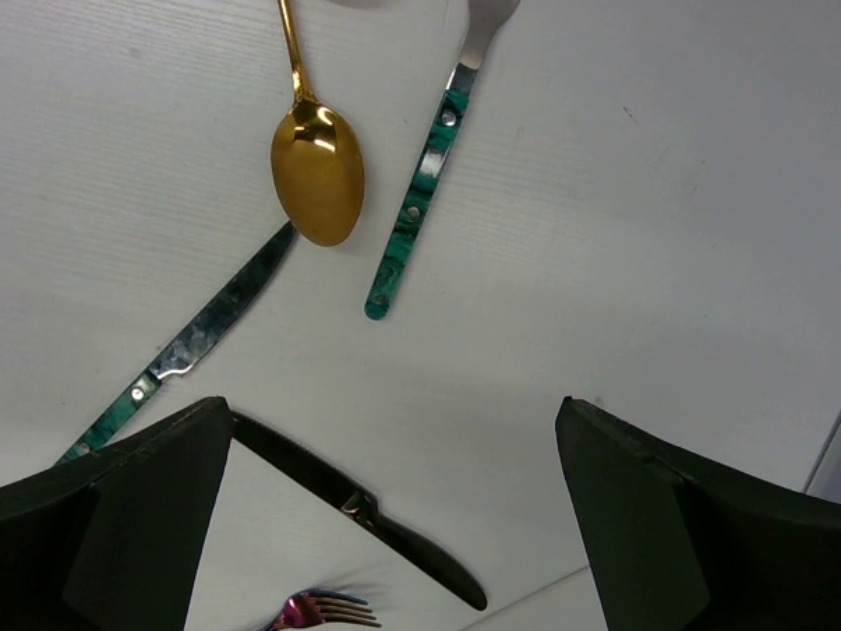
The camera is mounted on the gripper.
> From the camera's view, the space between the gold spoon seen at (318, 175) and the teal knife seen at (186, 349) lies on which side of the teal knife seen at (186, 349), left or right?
right
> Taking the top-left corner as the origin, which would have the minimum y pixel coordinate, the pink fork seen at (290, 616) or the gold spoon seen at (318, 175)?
the gold spoon
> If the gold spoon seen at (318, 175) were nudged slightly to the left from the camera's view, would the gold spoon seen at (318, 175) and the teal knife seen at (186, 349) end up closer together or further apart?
closer together
